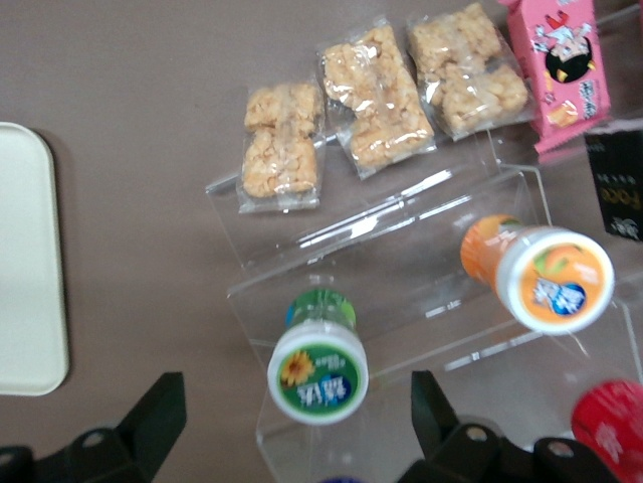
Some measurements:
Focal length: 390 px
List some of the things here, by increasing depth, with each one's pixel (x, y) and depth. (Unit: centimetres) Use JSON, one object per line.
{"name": "red round container", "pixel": [608, 419], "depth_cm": 21.1}
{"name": "black snack package", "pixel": [615, 150], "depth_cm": 23.6}
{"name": "pink snack package", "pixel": [556, 46], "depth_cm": 27.4}
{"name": "clear acrylic display stand", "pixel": [389, 242], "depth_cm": 36.7}
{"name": "white tray", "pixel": [33, 342], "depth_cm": 38.9}

